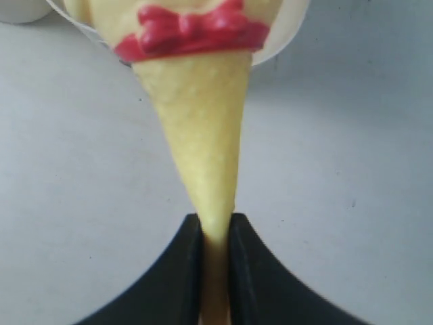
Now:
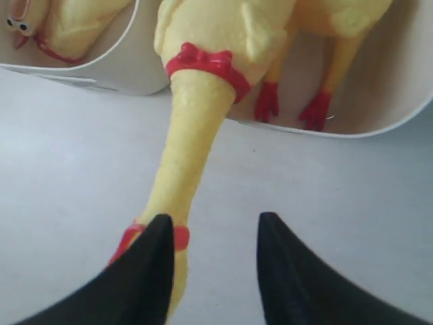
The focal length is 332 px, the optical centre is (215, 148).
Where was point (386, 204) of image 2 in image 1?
[257, 159]
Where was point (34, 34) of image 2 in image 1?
out of view
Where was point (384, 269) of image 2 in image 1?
[250, 218]
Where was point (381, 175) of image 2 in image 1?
[255, 133]
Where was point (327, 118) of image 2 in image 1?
hidden
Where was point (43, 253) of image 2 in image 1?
out of view
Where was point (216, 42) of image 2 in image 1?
out of view
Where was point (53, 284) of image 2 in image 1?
out of view
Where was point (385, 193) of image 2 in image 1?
[257, 150]
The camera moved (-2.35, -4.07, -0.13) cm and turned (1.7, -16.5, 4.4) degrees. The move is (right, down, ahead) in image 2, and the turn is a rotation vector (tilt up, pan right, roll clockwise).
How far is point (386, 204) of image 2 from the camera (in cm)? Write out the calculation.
Same point in image 1: (257, 159)
Lens distortion: small
Corrected for the turn = (257, 159) rotated by (-1.7, 16.5, -4.4) degrees = (362, 163)
Disparity in y = 163 - 204 = -41 px
Pixels from centre = 163 - 148 = 15 px
Depth = (focal length * move down - pixels from centre * move ahead) / disparity = (332 * (-4.07) - 15 * (-0.13)) / (-41) = (-1351.24 - (-1.95)) / (-41) = -1349.29 / (-41) = 32.9 cm
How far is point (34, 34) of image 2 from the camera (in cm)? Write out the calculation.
Same point in image 1: out of view, so can't triangulate
Estimated depth ≈ 33.6 cm
